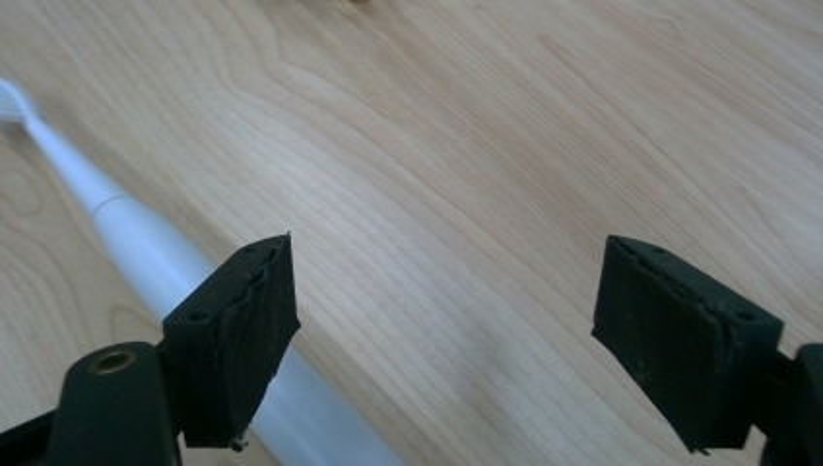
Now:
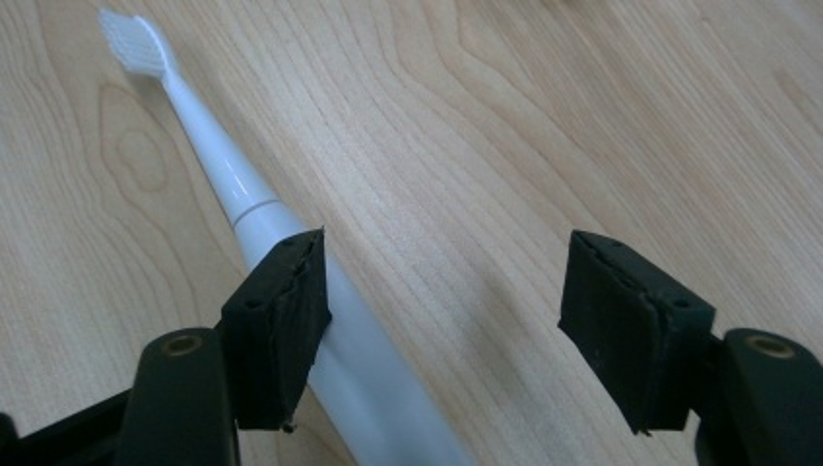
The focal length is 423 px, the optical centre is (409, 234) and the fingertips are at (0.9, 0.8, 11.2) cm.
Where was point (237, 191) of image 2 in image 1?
[90, 192]
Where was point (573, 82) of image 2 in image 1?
[377, 71]
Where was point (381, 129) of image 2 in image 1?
[222, 133]
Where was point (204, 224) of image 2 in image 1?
[77, 232]
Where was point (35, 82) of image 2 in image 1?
out of view
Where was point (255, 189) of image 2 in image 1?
[105, 188]
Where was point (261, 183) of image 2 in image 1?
[112, 184]
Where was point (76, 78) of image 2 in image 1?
out of view
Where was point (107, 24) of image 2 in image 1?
out of view
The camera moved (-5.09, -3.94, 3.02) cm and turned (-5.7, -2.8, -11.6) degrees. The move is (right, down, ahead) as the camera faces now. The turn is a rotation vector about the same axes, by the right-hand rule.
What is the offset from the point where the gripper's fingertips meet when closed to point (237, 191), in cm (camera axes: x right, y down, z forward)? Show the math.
Same point in image 1: (90, 192)
Lens distortion: small
Corrected for the turn = (90, 192) rotated by (5.7, 2.8, 11.6) degrees = (133, 90)
Parallax in x = 133 - 237 = -104 px
Pixels from centre = 133 - 409 = -276 px
Depth = (focal length · move right - pixels from centre · move ahead) / parallax = (423 · (-5.09) - (-276) · 3.02) / (-104) = (-2153.07 - (-833.52)) / (-104) = -1319.55 / (-104) = 12.7 cm
Right of the camera = (x - centre x) · depth / focal length = (237 - 409) · 12.7 / 423 = -5.2 cm
Down from the camera = (y - centre y) · depth / focal length = (191 - 234) · 12.7 / 423 = -1.3 cm
Offset = (right, down, depth) - fingertips = (-5.2, -1.3, 12.7) - (0.9, 0.8, 11.2) = (-6.1, -2.1, 1.5) cm
Between the fingers? no
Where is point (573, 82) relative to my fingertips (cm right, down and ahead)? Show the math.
Same point in image 1: (377, 71)
Lens distortion: small
Corrected for the turn = (377, 71) rotated by (5.7, 2.8, 11.6) degrees = (436, 20)
Parallax in x = 436 - 573 = -137 px
Pixels from centre = 436 - 409 = 27 px
Depth = (focal length · move right - pixels from centre · move ahead) / parallax = (423 · (-5.09) - 27 · 3.02) / (-137) = (-2153.07 - 81.54) / (-137) = -2234.61 / (-137) = 16.3 cm
Right of the camera = (x - centre x) · depth / focal length = (573 - 409) · 16.3 / 423 = 6.3 cm
Down from the camera = (y - centre y) · depth / focal length = (82 - 234) · 16.3 / 423 = -5.9 cm
Offset = (right, down, depth) - fingertips = (6.3, -5.9, 16.3) - (0.9, 0.8, 11.2) = (5.4, -6.7, 5.1) cm
Between the fingers? no
